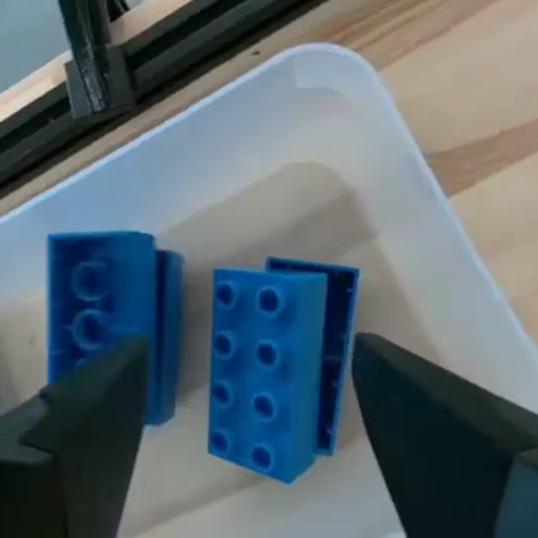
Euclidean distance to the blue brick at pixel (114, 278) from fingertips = 2.7 inches
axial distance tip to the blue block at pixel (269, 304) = 1.5 inches
